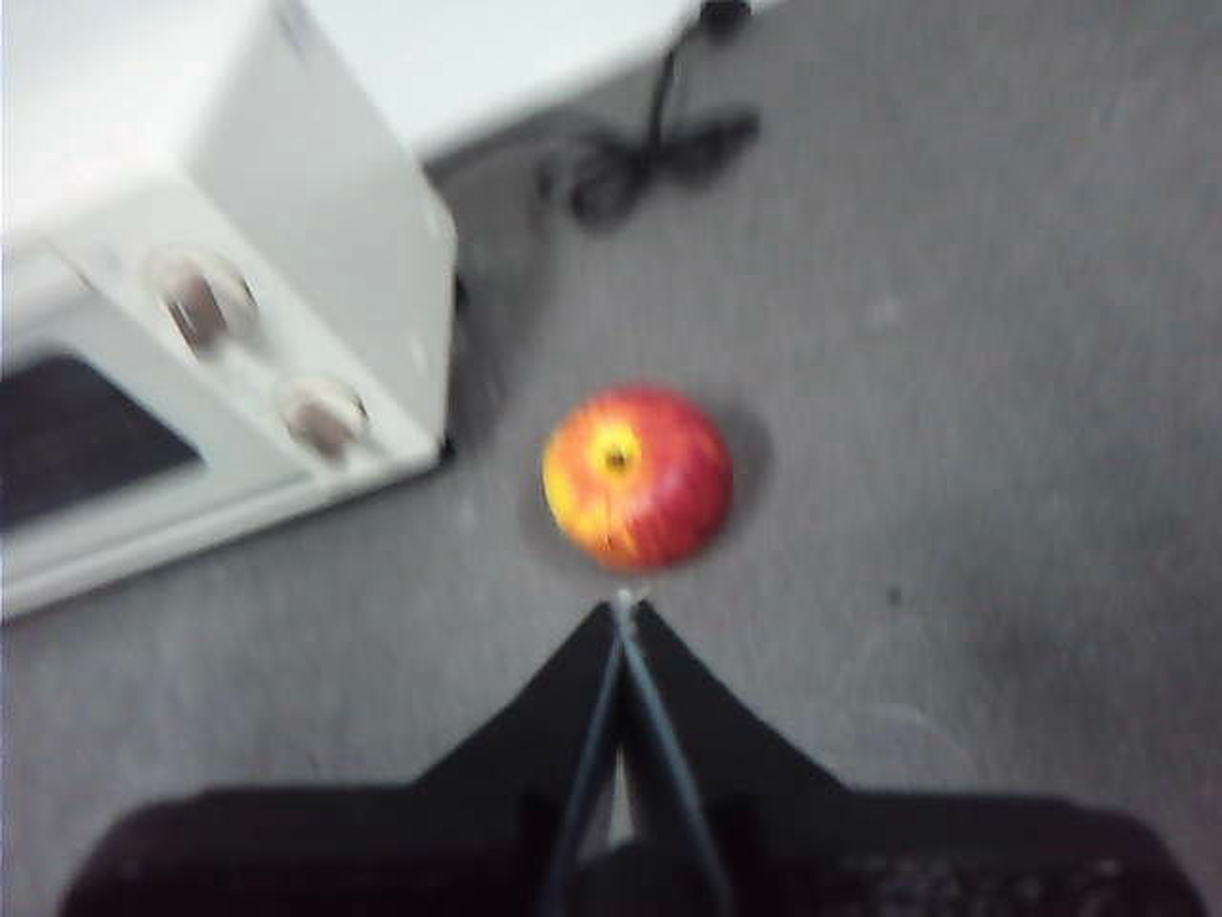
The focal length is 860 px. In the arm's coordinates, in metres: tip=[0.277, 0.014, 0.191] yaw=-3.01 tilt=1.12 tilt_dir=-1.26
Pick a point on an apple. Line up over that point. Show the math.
Apple: pixel (636, 474)
Where the gripper would land: (822, 914)
Offset right in the picture ~ -0.041 m
Offset up in the picture ~ 0.141 m
Picture right, in the arm's axes = (cos(yaw), sin(yaw)) = (cos(-3.01), sin(-3.01)) = (-0.991, -0.131)
Picture up, in the arm's axes = (-sin(yaw), cos(yaw)) = (0.131, -0.991)
Move = offset right * picture right + offset up * picture up = -0.041 * (-0.991, -0.131) + 0.141 * (0.131, -0.991) = (0.059, -0.134) m
Goal = tip + move = (0.277, 0.014) + (0.059, -0.134) = (0.336, -0.120) m
Length of the move = sqrt(0.059**2 + (-0.134)**2) = 0.146 m
Lined up before the move (within 0.02 m)? 0.146 >= 0.02, so no
